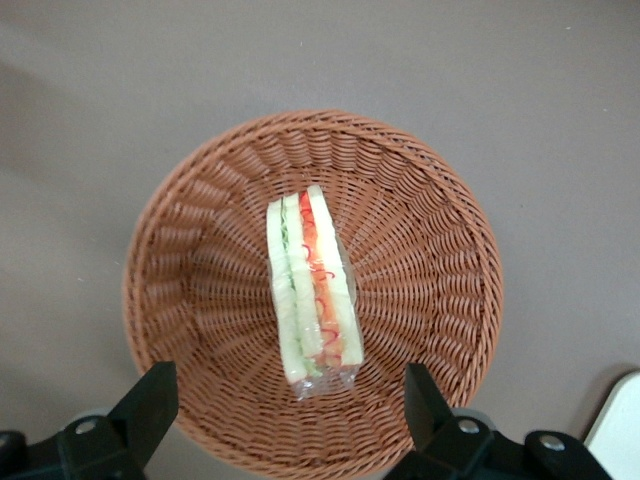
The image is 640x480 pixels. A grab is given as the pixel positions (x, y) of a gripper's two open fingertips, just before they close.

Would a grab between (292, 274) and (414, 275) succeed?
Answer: No

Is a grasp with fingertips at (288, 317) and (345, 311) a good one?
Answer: No

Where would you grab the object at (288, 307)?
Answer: [[264, 312], [366, 281]]

